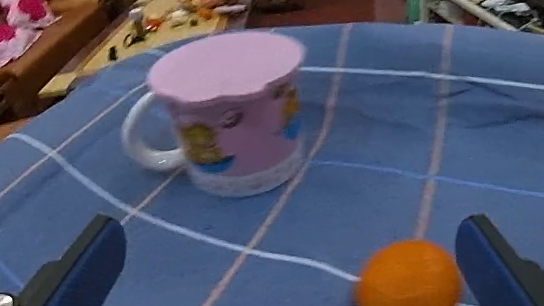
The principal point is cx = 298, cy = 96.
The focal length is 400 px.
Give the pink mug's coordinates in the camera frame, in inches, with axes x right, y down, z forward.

(-1.3, -0.3, 8.5)

